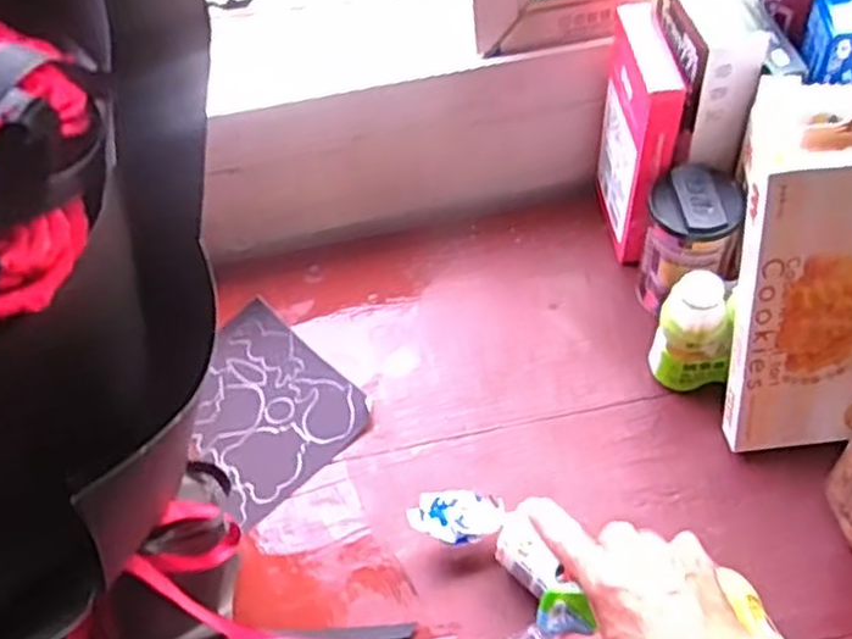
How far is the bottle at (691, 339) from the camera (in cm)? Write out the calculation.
Opposite edges: (701, 269), (684, 393)
Physical span: about 8.7 cm
Span in the image = sqrt((701 - 684)^2 + (393 - 269)^2) = 125 px
Focal length: about 830 px
Depth = focal length * physical span / span in the image = 830 * 8.7 / 125 = 57.8 cm
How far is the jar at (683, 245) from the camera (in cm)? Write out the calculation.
Opposite edges: (675, 166), (654, 314)
Physical span: about 11.0 cm
Span in the image = sqrt((675 - 654)^2 + (314 - 166)^2) = 149 px
Depth = focal length * physical span / span in the image = 830 * 11.0 / 149 = 61.3 cm
